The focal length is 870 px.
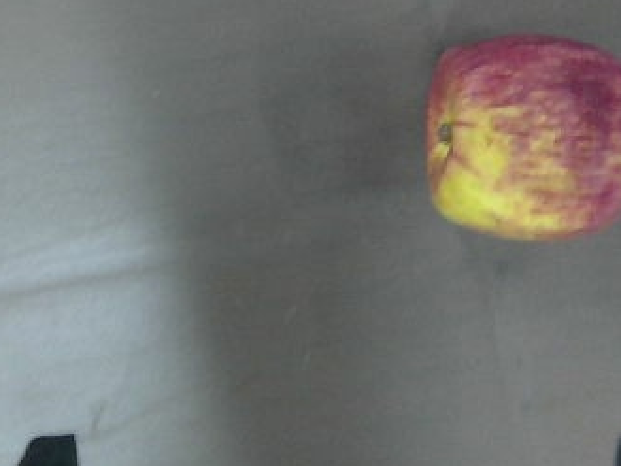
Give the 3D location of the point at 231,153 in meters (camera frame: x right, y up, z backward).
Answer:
(-0.031, 0.031, -0.341)

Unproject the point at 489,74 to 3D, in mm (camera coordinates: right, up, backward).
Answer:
(59, 52, -288)

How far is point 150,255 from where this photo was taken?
347 mm

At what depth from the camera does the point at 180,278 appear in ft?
1.15

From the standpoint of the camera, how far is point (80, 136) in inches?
13.27

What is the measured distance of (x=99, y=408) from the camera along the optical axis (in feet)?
1.18

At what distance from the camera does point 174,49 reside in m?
0.33

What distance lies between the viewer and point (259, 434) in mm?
363

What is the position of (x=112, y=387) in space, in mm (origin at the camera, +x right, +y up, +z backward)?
(-81, -63, -357)

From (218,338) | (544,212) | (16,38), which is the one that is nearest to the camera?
(544,212)

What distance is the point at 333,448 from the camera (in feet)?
1.20

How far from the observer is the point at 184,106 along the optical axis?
0.34 metres

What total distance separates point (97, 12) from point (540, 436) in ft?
0.81

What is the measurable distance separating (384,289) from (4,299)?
0.501ft

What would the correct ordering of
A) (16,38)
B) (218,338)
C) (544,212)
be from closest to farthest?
(544,212)
(16,38)
(218,338)

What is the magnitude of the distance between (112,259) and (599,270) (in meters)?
0.19

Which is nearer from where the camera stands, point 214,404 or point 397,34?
point 397,34

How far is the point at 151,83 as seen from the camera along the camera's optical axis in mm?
334

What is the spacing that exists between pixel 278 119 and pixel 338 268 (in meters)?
0.06

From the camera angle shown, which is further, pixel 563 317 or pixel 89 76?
pixel 563 317

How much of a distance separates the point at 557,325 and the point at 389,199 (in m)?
0.09

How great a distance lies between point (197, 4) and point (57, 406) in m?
0.17

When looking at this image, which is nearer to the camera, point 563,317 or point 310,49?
point 310,49
